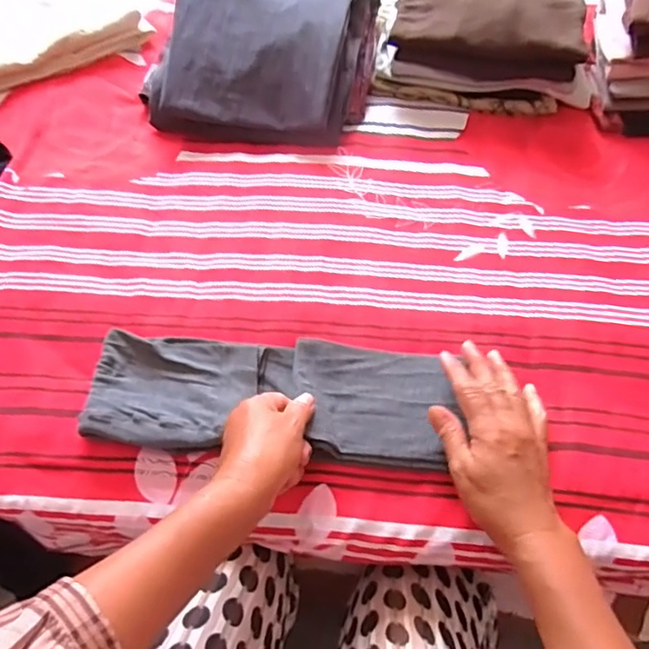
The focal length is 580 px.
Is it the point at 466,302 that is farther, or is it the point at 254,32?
the point at 254,32

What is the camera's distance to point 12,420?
0.52 m

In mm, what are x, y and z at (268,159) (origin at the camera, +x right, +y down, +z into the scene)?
(-68, -198, 704)

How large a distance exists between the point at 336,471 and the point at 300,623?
67.7cm

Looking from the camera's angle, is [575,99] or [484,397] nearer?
[484,397]

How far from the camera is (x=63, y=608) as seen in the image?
1.018 ft

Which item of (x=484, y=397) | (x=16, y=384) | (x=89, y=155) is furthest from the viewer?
(x=89, y=155)

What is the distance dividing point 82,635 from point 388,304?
15.59 inches

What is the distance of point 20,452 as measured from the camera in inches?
20.20

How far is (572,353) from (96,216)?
53.2 centimetres

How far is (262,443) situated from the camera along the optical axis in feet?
1.38

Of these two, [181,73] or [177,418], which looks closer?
[177,418]

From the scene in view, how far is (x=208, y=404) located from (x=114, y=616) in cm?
21.7

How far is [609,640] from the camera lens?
14.50 inches

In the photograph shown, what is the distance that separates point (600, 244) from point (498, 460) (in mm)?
321

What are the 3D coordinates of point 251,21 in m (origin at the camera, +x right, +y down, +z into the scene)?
(-0.091, -0.375, 0.730)

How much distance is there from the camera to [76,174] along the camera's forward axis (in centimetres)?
69.6

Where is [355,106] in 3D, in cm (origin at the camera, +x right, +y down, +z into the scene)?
(4.0, -27.7, 74.9)

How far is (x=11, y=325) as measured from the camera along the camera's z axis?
579 millimetres

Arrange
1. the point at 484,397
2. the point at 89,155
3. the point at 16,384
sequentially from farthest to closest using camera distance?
the point at 89,155 → the point at 16,384 → the point at 484,397

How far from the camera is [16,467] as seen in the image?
511 millimetres

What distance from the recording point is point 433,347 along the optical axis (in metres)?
0.56

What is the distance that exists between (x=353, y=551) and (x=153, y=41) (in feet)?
2.50
